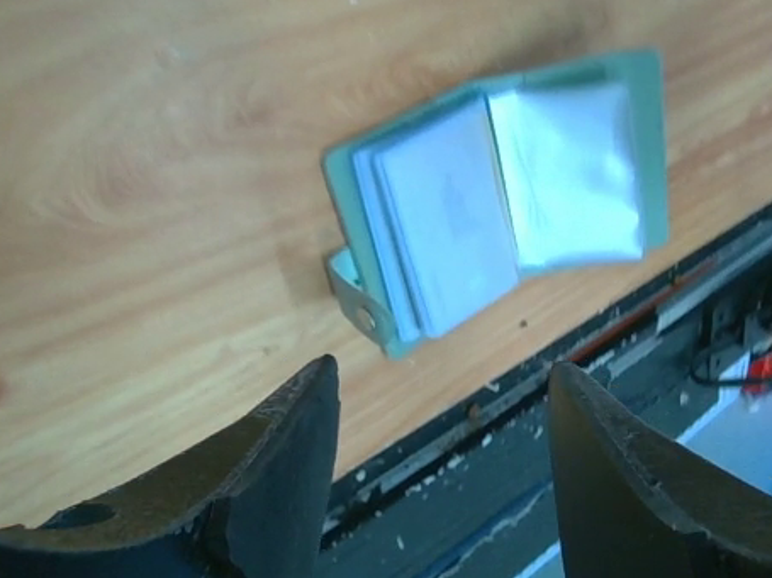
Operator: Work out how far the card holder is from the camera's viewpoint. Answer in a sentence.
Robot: Its depth is about 33.2 centimetres.
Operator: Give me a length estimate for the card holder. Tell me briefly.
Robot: close to 15.8 centimetres
